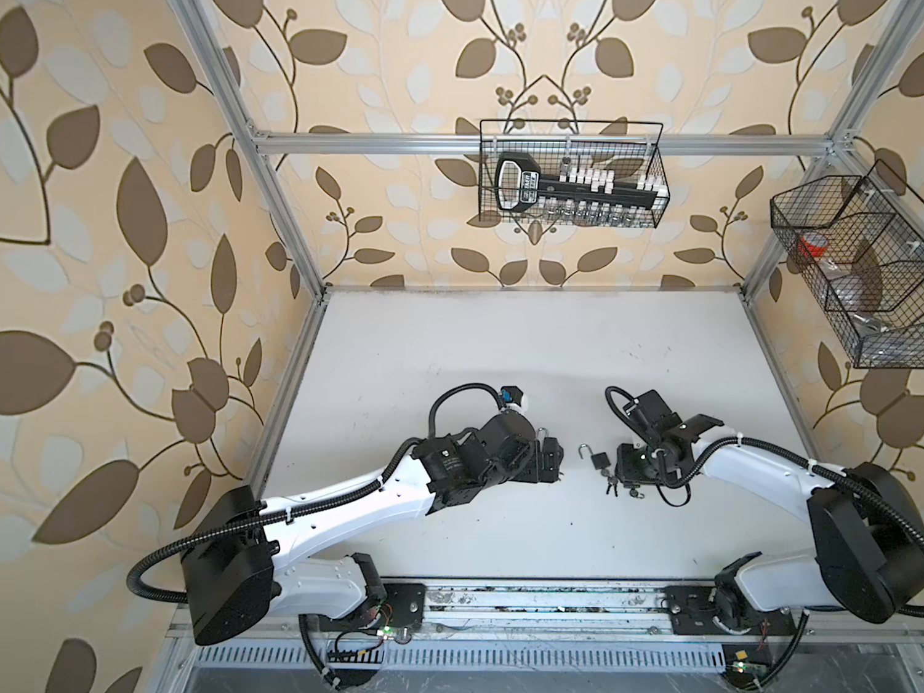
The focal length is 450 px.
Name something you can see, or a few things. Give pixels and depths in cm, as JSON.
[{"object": "red item in basket", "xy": [811, 242], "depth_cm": 88.8}, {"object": "aluminium base rail", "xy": [466, 627], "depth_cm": 73.9}, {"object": "black socket holder tool", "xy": [595, 195], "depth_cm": 83.6}, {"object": "aluminium frame horizontal bar", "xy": [265, 144], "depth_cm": 92.9}]
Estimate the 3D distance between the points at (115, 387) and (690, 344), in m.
1.116
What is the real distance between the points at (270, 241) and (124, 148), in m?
0.417
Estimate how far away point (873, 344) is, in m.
0.651
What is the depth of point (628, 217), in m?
0.894
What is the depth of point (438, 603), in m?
0.764
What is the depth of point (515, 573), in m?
0.793
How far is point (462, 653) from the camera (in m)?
0.717
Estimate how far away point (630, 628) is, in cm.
73.9
